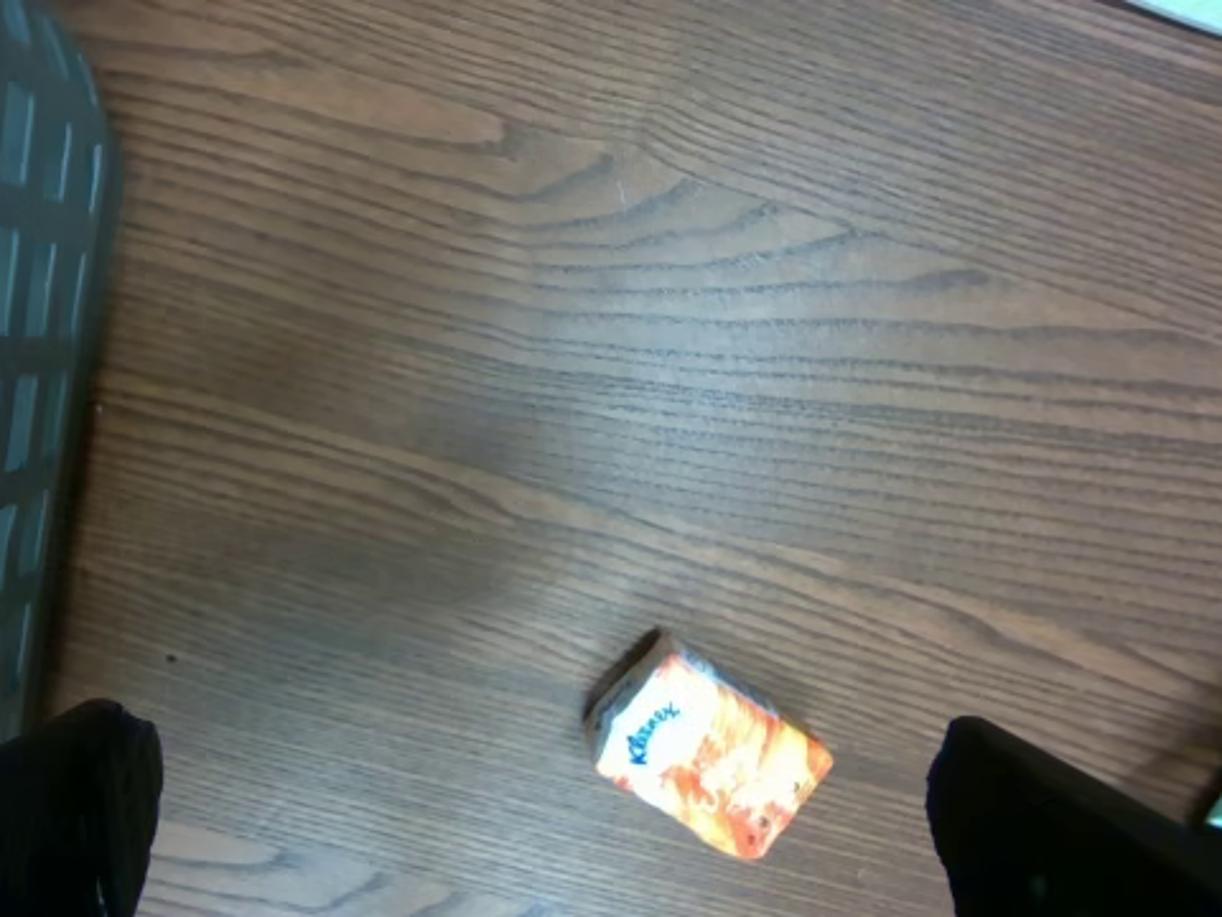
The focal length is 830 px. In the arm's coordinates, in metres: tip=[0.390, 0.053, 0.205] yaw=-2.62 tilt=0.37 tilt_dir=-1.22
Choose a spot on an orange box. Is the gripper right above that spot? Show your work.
Orange box: at (693, 742)
Going straight down, the gripper lands at: (496, 501)
Error right in the image ≈ 0.070 m
Error up in the image ≈ -0.084 m
Image right, in the arm's axes = (cos(yaw), sin(yaw)) = (cos(-2.62), sin(-2.62)) = (-0.867, -0.498)
Image up, in the arm's axes = (-sin(yaw), cos(yaw)) = (0.498, -0.867)
Move = error right × image right + error up × image up = 0.070 × (-0.867, -0.498) + (-0.084) × (0.498, -0.867) = (-0.103, 0.038) m
Target = tip + move = (0.390, 0.053) + (-0.103, 0.038) = (0.287, 0.091) m
Length of the move = √((-0.103)² + 0.038²) = 0.110 m
Lined up (within 0.02 m)? 0.110 ≥ 0.02, so no
